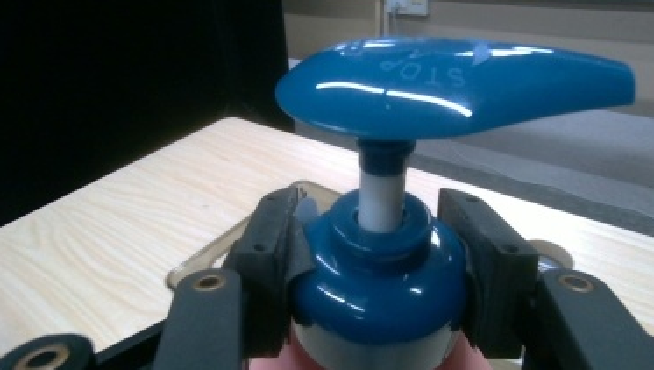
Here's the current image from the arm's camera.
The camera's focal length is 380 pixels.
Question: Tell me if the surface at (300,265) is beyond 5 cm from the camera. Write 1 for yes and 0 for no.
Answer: 1

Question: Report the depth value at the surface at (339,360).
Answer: 7.6 cm.

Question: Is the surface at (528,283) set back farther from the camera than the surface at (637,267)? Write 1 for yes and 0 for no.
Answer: 0

